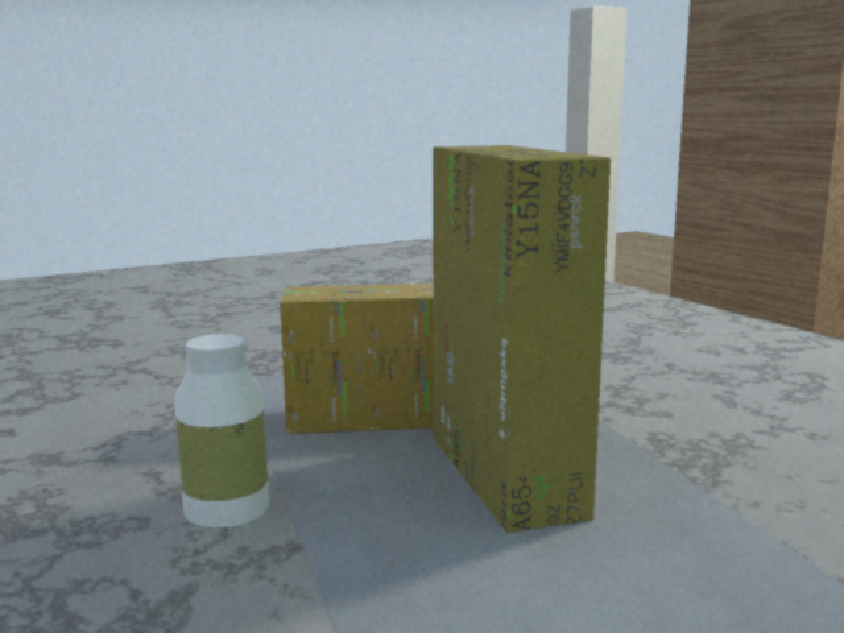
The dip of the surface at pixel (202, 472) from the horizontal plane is 90°.
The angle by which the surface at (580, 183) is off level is 90°.
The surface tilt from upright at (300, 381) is 0°.
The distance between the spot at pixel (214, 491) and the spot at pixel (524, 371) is 0.172m.
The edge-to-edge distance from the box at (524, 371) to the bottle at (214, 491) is 0.113m.
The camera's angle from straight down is 76°.
